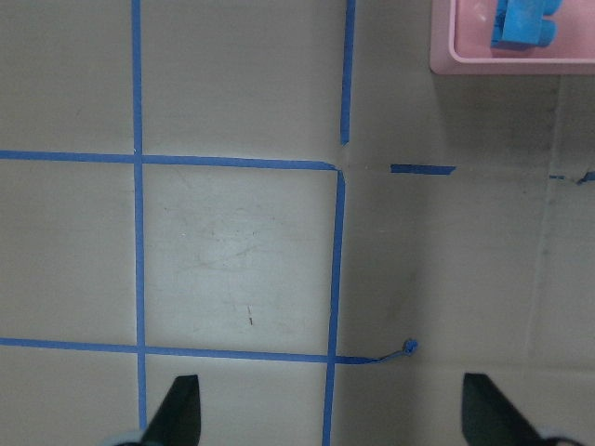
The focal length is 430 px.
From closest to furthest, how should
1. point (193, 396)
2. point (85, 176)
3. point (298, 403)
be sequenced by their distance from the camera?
point (193, 396), point (85, 176), point (298, 403)

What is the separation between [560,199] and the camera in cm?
49.8

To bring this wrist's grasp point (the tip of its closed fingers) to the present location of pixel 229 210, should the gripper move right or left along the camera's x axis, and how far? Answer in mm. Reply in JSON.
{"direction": "left", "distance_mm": 97}

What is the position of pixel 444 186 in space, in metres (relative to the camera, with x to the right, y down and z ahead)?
(0.168, -0.045, 0.501)

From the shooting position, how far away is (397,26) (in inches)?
18.73

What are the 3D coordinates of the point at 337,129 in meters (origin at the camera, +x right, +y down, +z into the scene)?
(0.044, -0.110, 0.496)

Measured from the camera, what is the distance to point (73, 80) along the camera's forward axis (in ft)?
1.633

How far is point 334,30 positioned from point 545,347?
0.453 metres

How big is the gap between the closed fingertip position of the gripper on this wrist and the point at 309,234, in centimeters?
35.9

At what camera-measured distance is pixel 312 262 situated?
521mm

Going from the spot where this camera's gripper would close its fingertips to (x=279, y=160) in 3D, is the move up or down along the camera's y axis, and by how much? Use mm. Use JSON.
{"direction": "up", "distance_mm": 133}

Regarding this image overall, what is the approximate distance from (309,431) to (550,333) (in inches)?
12.78

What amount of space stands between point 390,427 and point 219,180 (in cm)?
37.8

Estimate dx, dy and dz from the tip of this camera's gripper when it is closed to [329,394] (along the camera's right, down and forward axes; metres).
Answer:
(0.025, 0.158, 0.386)

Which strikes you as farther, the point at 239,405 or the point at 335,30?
the point at 239,405

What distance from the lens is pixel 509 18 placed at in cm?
43.7

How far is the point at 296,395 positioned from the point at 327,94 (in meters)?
0.372

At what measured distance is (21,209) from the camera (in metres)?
0.523

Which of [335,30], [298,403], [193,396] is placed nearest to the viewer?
[193,396]

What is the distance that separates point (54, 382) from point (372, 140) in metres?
0.507

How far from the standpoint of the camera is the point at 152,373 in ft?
1.810

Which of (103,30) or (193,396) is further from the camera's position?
(103,30)

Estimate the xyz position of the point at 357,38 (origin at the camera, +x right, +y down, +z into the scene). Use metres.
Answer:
(0.064, -0.207, 0.479)

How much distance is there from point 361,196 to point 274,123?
13.2cm

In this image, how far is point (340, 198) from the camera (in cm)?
50.8

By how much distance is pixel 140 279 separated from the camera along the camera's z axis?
532 mm

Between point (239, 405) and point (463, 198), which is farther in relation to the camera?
point (239, 405)
